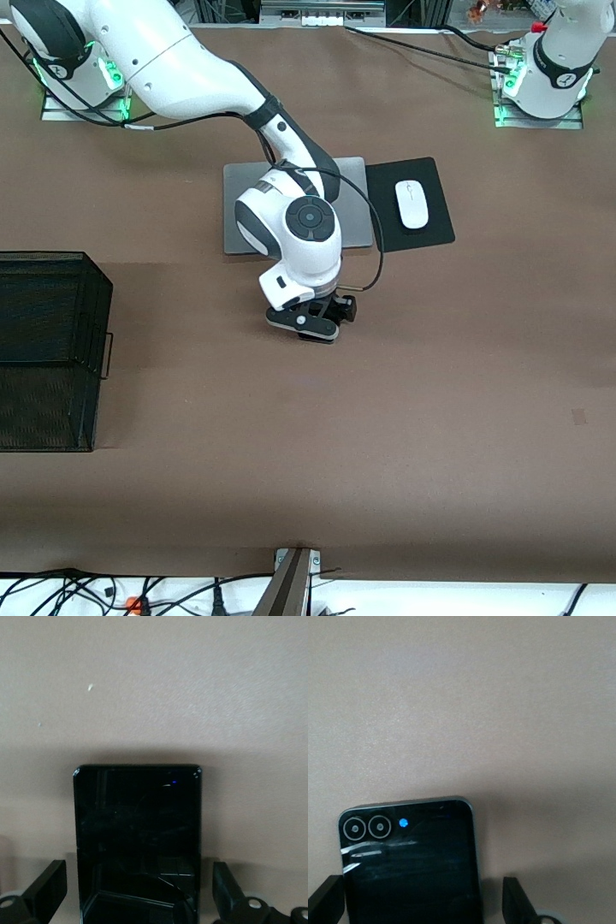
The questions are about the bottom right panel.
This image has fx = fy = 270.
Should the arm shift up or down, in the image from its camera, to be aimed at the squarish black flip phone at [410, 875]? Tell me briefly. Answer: Up, in the image.
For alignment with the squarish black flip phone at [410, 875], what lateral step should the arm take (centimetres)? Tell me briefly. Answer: About 0.6cm to the left, I think.
